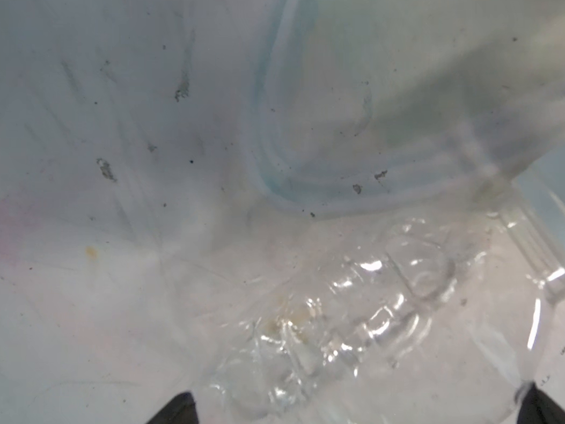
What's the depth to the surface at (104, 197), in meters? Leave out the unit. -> 0.153
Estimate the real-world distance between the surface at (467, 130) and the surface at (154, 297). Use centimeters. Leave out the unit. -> 13.4
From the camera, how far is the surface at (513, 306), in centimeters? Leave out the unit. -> 11.4
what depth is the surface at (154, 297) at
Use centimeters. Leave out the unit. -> 16.2
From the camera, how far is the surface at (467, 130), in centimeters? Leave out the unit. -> 10.3
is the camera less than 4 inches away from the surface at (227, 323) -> No.
